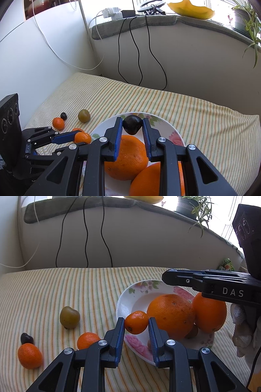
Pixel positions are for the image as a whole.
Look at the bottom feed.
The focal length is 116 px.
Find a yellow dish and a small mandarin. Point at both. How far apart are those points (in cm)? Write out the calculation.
Yellow dish: at (142, 196), depth ≈ 31.4 cm
Small mandarin: at (136, 322), depth ≈ 10.8 cm
Offset in the image plane ≈ 37.2 cm
Depth offset = 31.4 − 10.8 = 20.6 cm
Total distance = √(offset in the image plane² + depth offset²) = √(37.2² + 20.6²) = 42.5 cm
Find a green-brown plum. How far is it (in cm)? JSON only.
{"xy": [69, 317], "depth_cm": 14.0}
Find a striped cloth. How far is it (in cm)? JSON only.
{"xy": [67, 286], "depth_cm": 20.9}
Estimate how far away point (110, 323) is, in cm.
17.6
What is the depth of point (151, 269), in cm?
33.1
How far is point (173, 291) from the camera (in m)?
0.236
